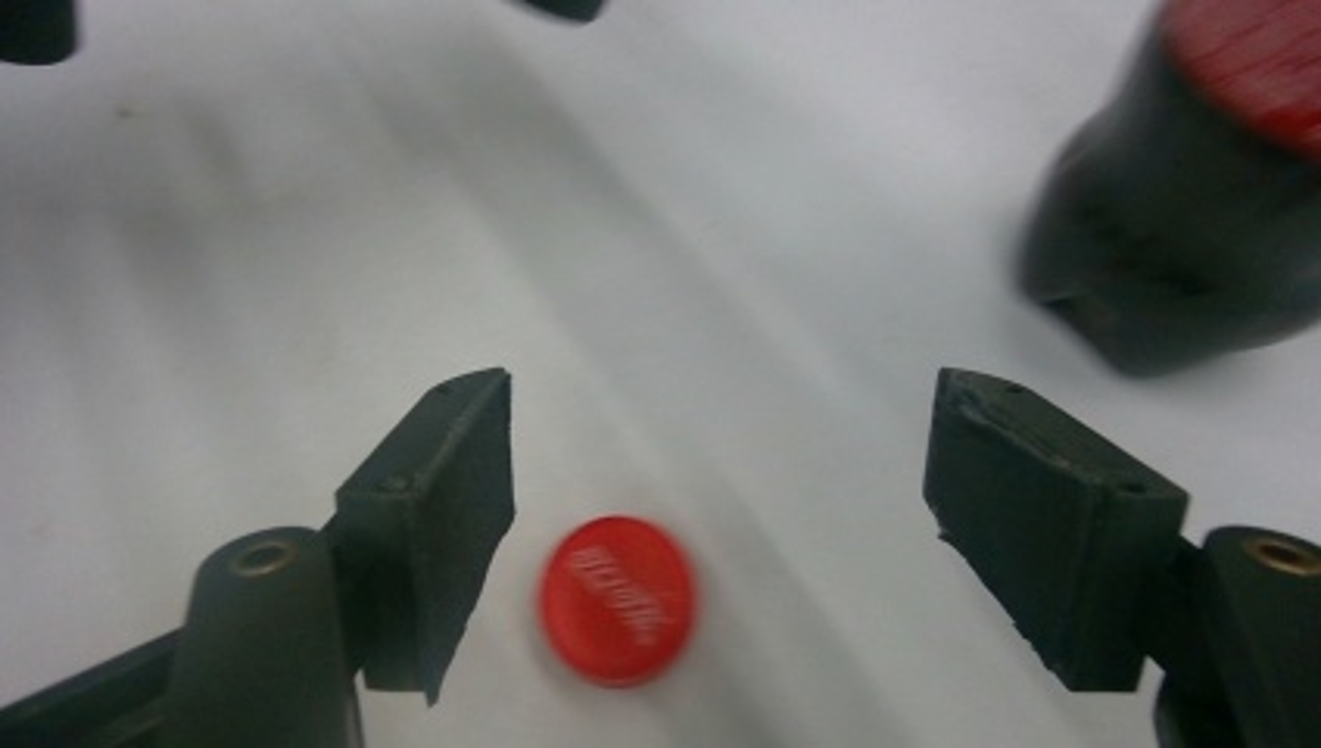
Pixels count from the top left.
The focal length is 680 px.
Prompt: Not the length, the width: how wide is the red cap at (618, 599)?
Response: I'd put it at 1.1in.

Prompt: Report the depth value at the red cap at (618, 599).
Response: The camera is 4.9in from the red cap at (618, 599).

